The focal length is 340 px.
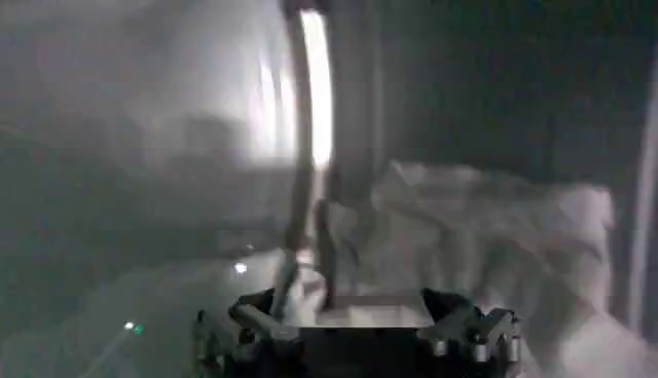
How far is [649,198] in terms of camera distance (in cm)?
24.5

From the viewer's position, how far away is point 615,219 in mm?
246

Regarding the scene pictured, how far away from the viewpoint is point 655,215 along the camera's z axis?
244 millimetres

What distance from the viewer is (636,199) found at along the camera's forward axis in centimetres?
24.6

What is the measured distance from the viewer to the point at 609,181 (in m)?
0.25

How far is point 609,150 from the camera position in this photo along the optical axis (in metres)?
0.25

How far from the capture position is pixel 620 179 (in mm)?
248

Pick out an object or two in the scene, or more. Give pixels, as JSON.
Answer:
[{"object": "clothes", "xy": [483, 236]}, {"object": "drum wall", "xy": [123, 154]}]

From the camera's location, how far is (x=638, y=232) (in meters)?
0.24
